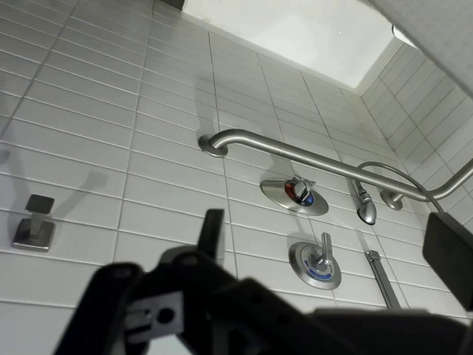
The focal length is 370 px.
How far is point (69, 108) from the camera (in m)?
0.811
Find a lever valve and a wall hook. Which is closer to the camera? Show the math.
Lever valve: pixel (315, 267), depth: about 80.4 cm
Wall hook: pixel (34, 231), depth: about 56.5 cm
Depths: 56.5 < 80.4
Answer: wall hook
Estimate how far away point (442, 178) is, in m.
1.300
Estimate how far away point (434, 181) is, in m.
1.328
